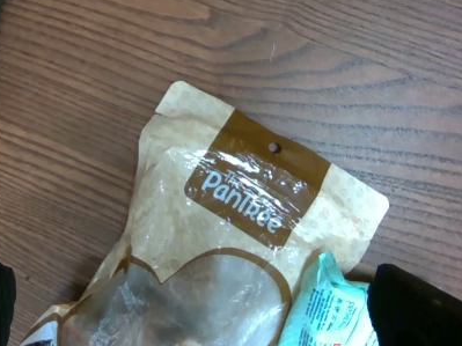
**Question:** which way must the teal packet at x=329, y=328 travel sideways to end up centred in the photo?
**Answer:** left

**Question:** Compared to the teal packet at x=329, y=328, does the brown pouch at x=244, y=205 lie to the left or the right in this wrist-camera image?
**Answer:** left

**Question:** Using the brown pouch at x=244, y=205 as the anchor, which vertical direction in the image is the teal packet at x=329, y=328? Answer up or down.
**Answer:** down

